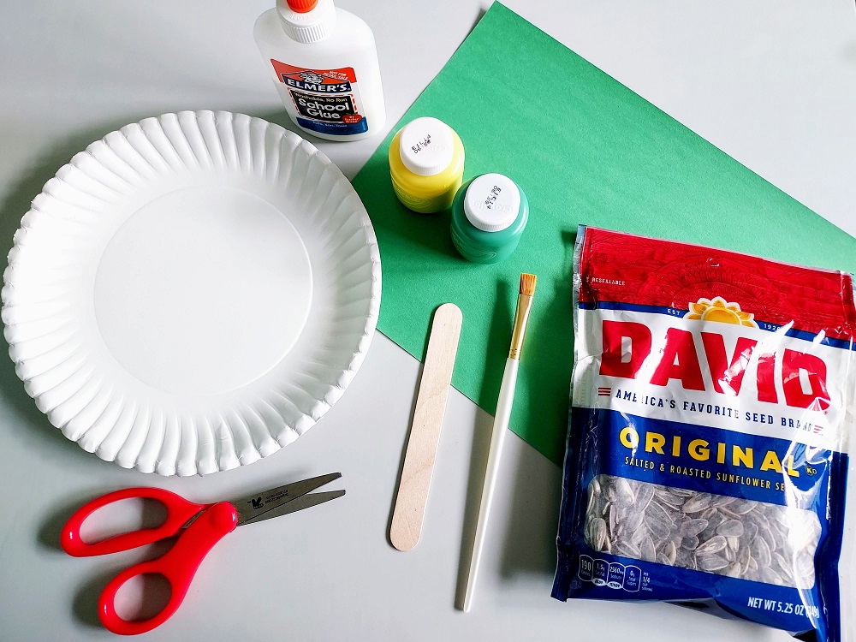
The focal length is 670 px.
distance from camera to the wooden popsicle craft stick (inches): 16.0
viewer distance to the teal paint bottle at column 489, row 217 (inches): 14.6
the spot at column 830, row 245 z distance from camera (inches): 17.2
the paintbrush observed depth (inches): 15.7
